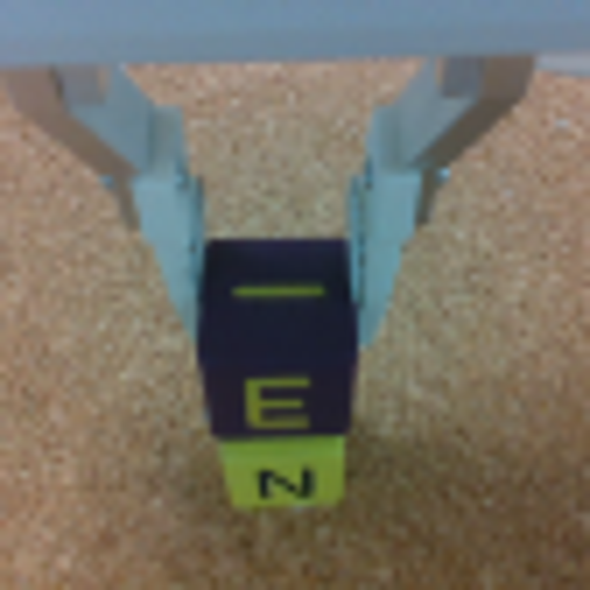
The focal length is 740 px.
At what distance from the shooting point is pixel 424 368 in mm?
256

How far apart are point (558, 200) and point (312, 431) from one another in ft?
0.548

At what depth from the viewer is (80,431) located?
0.244 m

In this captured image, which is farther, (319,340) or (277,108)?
(277,108)

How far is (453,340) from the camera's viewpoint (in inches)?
10.36

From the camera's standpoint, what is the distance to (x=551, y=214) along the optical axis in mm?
299

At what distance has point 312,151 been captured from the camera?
32.4 centimetres

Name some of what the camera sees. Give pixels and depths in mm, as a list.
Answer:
- purple block (284, 333): 168 mm
- yellow block (291, 460): 194 mm

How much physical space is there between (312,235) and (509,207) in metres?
0.081

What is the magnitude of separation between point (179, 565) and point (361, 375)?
0.085 metres

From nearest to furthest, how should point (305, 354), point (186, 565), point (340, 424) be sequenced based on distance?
point (305, 354)
point (340, 424)
point (186, 565)

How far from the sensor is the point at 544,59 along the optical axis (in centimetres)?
35.7

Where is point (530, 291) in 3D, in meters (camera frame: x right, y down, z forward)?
(0.085, -0.002, 0.276)

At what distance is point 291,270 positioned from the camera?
0.175 meters

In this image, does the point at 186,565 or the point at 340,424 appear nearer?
the point at 340,424

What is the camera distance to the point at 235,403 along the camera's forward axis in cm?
18.2

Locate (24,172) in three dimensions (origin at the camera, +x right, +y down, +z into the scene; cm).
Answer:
(-11.8, -5.3, 31.8)

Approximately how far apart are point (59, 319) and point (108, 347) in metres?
0.023
